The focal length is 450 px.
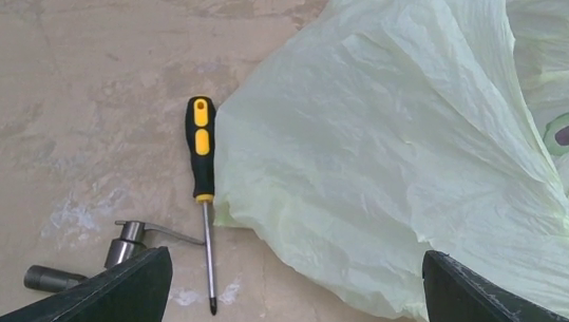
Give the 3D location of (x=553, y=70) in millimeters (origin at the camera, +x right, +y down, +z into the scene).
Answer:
(223, -75, 361)

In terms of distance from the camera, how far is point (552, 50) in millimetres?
355

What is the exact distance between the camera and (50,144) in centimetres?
43.8

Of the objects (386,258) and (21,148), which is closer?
(386,258)

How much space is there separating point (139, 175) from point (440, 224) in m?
0.274

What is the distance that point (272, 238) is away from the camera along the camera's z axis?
1.162ft

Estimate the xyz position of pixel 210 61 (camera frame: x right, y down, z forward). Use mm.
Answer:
(-75, -102, 483)

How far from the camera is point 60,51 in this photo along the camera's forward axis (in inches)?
18.80

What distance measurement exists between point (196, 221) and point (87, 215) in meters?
0.096

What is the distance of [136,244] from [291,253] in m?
0.131

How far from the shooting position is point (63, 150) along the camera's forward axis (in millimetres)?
436

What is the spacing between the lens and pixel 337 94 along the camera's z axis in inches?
13.67

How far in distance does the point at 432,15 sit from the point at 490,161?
0.103 m

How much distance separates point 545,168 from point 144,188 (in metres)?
0.331

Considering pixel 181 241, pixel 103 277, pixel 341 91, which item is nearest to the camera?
pixel 103 277

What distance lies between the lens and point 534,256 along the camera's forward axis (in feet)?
0.886

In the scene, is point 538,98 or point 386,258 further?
point 538,98

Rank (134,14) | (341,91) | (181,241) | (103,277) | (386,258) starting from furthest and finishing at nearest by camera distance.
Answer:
(134,14) → (181,241) → (341,91) → (386,258) → (103,277)

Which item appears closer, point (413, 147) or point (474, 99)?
point (474, 99)

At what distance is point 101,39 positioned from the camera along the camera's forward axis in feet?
1.594

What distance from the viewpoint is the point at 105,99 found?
1.506ft

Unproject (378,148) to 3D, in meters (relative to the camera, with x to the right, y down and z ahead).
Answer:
(0.070, -0.009, 0.334)

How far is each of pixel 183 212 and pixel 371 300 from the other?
0.191 m
